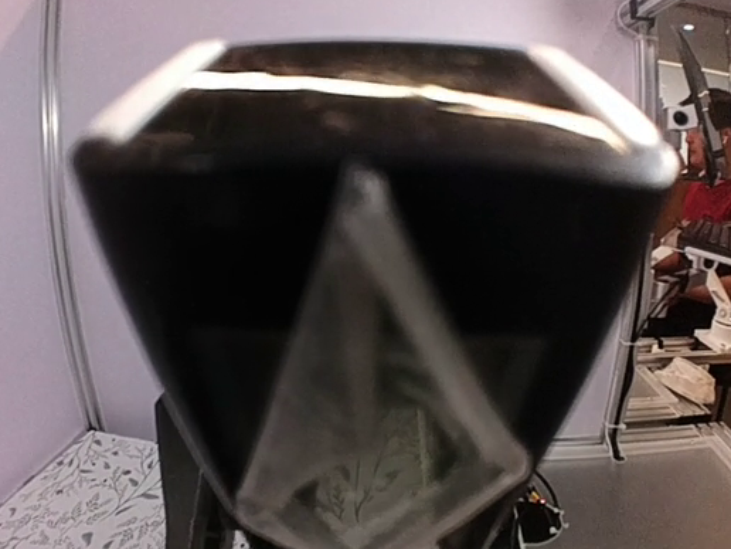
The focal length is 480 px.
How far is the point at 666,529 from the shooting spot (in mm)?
532

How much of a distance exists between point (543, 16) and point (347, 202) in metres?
0.775

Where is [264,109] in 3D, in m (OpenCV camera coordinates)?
(-0.008, -0.013, 0.035)

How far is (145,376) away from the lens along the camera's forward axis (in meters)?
0.854

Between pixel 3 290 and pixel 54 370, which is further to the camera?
pixel 54 370

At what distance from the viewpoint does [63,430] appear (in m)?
0.790

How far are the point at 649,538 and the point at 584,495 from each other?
0.133 meters

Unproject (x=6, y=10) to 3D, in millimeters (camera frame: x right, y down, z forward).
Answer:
(-619, -461, 592)

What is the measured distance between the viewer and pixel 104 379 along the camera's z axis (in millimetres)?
870

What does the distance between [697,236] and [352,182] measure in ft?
2.650

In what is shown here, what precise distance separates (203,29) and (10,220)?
46.4 centimetres

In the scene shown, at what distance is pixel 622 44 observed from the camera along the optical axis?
2.073 feet

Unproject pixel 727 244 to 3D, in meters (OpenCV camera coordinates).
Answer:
(0.564, -0.050, 0.609)

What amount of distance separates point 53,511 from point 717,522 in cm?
101.9

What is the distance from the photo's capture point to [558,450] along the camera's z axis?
0.770 metres

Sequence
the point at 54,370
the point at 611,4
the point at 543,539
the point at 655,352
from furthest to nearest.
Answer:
the point at 655,352 > the point at 54,370 > the point at 611,4 > the point at 543,539

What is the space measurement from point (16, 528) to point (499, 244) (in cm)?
82.8

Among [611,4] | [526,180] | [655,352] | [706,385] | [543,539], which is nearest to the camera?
[526,180]

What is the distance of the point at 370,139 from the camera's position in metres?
0.033

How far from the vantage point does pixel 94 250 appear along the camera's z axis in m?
0.814

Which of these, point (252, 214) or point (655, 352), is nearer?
point (252, 214)

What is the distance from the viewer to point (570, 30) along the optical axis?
2.100 feet

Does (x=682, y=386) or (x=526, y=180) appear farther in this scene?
(x=682, y=386)
